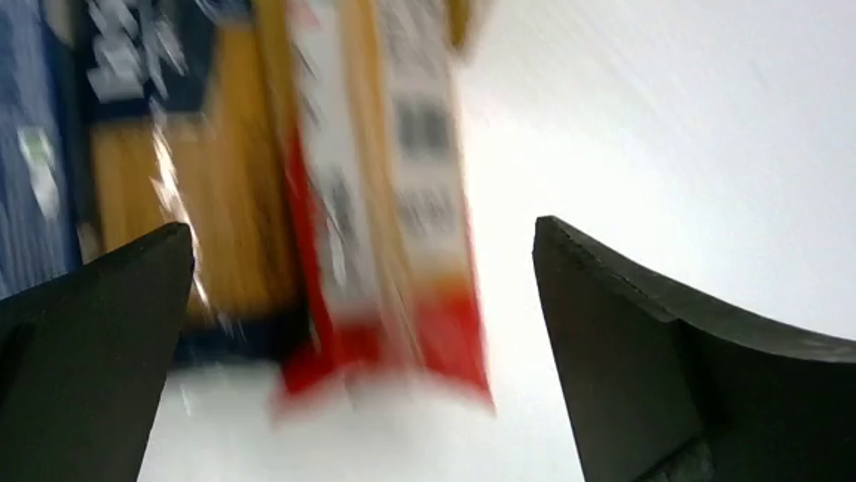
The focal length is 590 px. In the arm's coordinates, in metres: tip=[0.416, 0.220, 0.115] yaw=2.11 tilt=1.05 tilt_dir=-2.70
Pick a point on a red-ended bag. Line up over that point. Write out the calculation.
Red-ended bag: pixel (388, 316)
Going straight down, the gripper lands at: (350, 236)
Offset right in the picture ≈ 0.013 m
Offset up in the picture ≈ -0.025 m
Picture right, in the arm's axes = (cos(yaw), sin(yaw)) = (cos(2.11), sin(2.11)) = (-0.513, 0.858)
Picture up, in the arm's axes = (-sin(yaw), cos(yaw)) = (-0.858, -0.513)
Move = offset right × picture right + offset up × picture up = 0.013 × (-0.513, 0.858) + (-0.025) × (-0.858, -0.513) = (0.015, 0.024) m
New position = tip + move = (0.416, 0.220) + (0.015, 0.024) = (0.431, 0.244) m
Length of the move = √(0.015² + 0.024²) = 0.028 m
Lined up before moving (within 0.02 m)? 0.028 ≥ 0.02, so no
